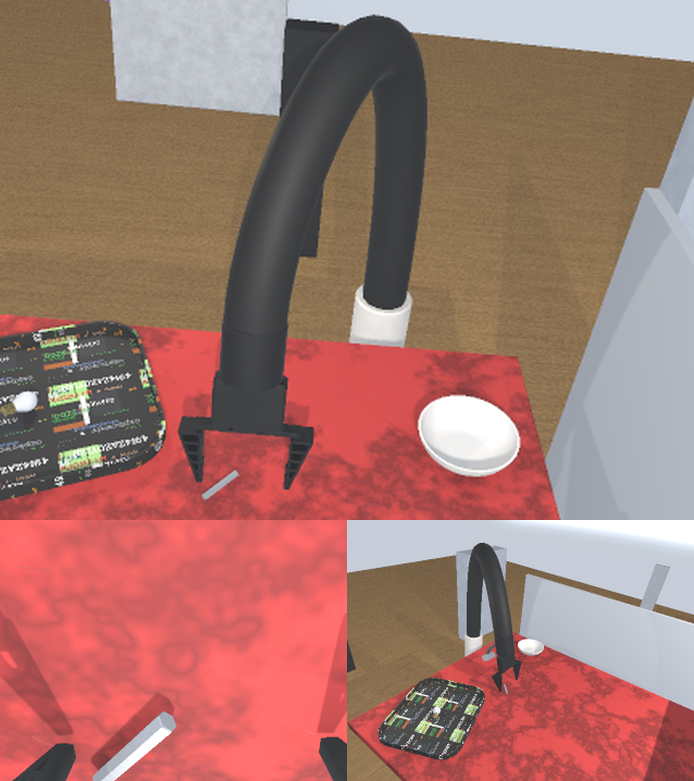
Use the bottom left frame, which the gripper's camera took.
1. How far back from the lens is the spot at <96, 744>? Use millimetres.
133
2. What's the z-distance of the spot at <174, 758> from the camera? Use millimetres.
137
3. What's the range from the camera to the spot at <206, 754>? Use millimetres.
134
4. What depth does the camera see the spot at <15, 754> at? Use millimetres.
140
